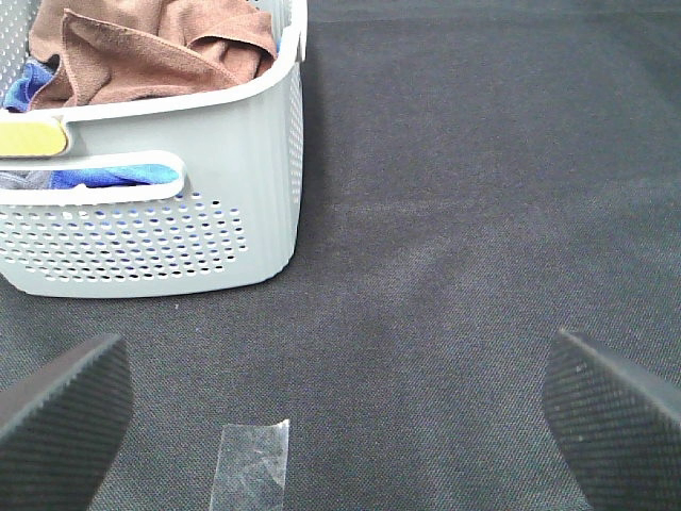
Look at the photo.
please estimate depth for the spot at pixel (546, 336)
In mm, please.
394 millimetres.
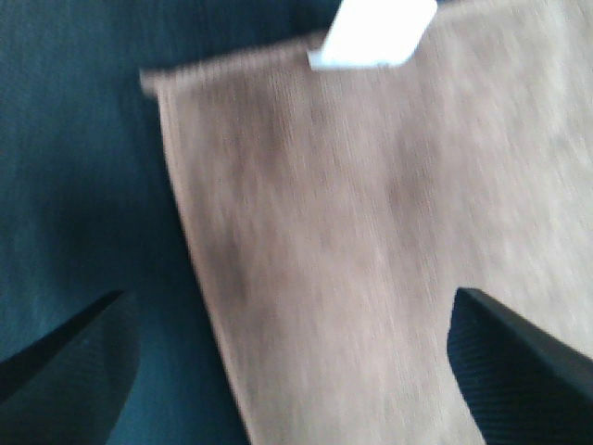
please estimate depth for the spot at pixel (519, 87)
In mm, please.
161 millimetres.
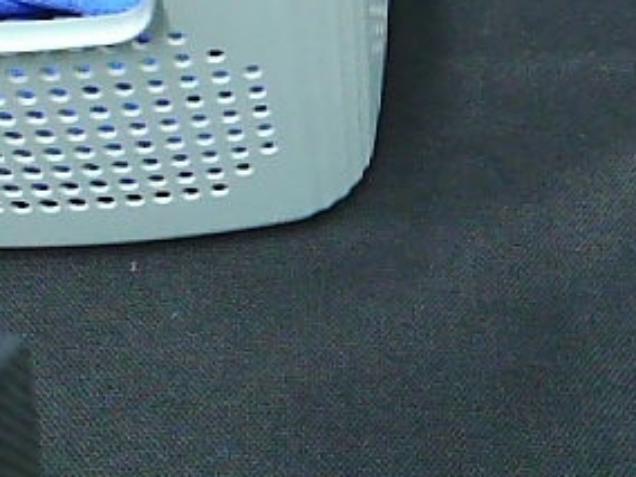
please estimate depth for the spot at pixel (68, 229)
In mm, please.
417 millimetres.
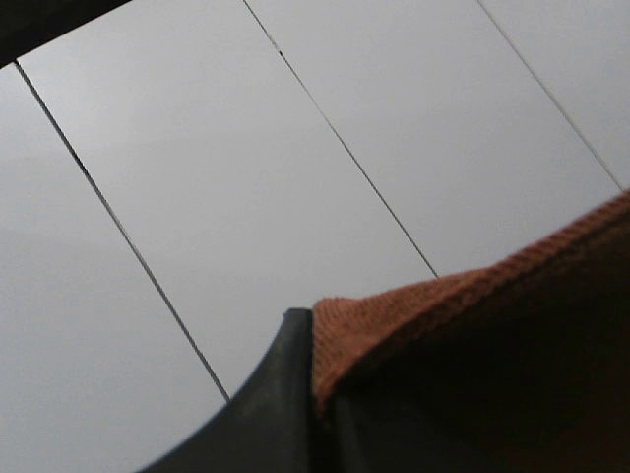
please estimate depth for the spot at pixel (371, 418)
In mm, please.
72 millimetres.
